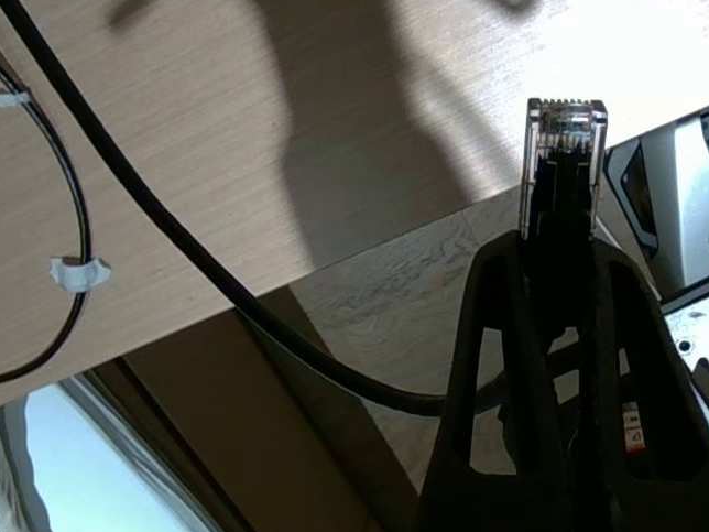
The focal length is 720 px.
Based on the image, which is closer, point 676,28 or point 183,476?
point 676,28

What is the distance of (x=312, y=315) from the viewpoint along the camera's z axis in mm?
1401

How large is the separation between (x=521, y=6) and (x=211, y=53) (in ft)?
0.570

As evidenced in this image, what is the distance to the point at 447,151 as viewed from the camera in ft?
1.364

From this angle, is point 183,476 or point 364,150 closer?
point 364,150

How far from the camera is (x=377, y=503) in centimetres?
150.4

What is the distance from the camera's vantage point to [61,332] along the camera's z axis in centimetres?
51.1

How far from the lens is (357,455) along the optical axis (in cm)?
147.1

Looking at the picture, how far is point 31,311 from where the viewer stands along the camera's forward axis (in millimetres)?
517

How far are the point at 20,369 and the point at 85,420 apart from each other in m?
0.437

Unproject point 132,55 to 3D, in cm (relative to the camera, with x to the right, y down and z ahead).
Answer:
(-12.1, -11.7, 43.4)

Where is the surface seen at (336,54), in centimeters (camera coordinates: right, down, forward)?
(-0.8, -11.7, 41.0)

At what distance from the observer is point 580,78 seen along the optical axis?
15.13 inches

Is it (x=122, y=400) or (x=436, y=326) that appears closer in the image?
(x=122, y=400)

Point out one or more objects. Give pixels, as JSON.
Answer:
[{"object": "cable", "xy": [150, 197]}]

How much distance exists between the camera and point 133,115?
1.469ft

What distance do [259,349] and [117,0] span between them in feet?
3.253

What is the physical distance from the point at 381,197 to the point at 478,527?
0.366 m
